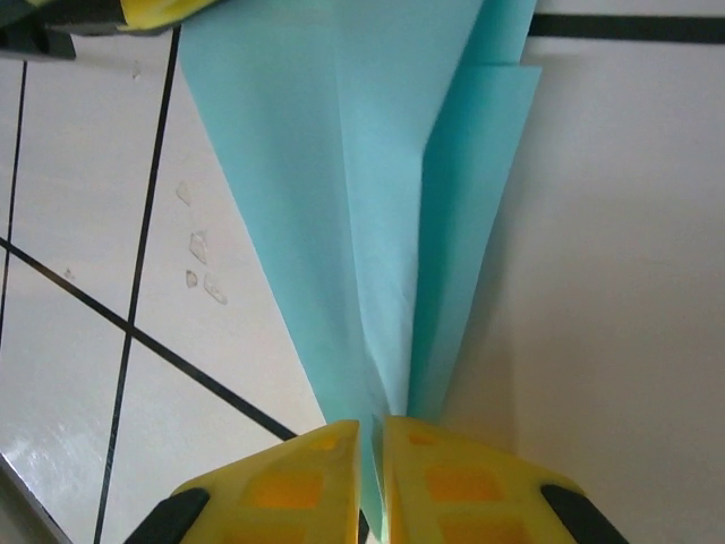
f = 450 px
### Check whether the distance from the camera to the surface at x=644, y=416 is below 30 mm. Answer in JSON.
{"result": false}

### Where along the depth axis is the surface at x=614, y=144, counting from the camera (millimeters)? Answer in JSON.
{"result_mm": 73}

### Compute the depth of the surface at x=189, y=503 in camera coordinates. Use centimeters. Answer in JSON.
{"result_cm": 6.1}

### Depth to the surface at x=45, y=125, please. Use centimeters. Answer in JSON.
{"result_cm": 17.7}

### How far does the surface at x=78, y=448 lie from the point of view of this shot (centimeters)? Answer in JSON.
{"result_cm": 17.2}

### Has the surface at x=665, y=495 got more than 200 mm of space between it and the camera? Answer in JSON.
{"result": false}

